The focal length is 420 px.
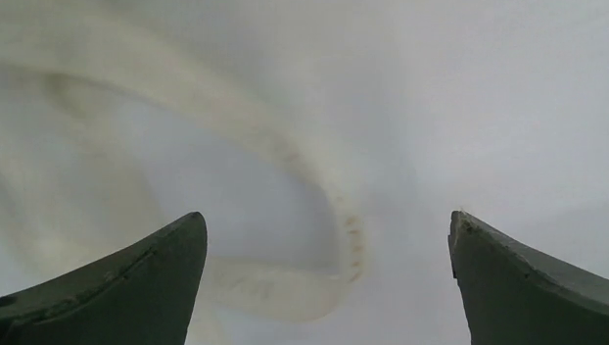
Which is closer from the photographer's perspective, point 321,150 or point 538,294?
point 538,294

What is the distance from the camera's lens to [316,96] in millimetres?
162

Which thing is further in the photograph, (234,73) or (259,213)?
(259,213)

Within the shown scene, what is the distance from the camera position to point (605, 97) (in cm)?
14.4

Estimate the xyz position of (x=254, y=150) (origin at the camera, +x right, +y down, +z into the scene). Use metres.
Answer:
(-0.021, -0.009, 0.181)

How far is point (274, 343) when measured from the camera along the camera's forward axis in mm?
260

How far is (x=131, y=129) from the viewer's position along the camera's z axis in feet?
0.605

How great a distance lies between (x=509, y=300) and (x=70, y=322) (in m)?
0.091

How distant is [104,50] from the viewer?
6.49 inches

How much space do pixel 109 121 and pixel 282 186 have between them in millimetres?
79

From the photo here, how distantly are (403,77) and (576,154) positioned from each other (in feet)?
0.248

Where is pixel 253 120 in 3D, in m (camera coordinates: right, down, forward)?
(-0.021, -0.021, 0.172)

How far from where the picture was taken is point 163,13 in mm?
153

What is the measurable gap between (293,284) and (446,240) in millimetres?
84

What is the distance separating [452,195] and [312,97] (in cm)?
7.4

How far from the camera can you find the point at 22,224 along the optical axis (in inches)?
9.05

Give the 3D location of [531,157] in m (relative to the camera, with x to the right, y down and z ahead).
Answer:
(0.090, -0.006, 0.162)

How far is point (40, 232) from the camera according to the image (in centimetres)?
23.1

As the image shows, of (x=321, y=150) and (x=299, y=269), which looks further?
(x=299, y=269)

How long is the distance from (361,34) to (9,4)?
0.426 feet

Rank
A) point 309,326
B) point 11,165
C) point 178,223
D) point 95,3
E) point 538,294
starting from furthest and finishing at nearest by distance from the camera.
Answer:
1. point 309,326
2. point 11,165
3. point 95,3
4. point 178,223
5. point 538,294

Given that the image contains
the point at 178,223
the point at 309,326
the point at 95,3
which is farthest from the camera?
the point at 309,326

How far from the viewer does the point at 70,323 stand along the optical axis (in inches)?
2.93
